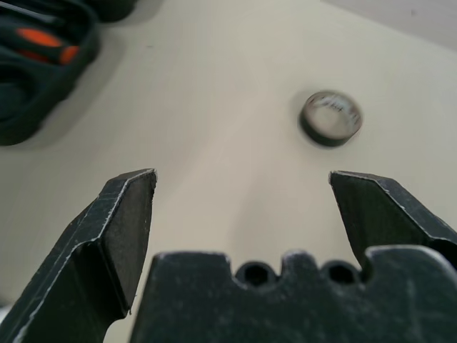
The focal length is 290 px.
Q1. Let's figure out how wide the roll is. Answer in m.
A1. 0.051 m

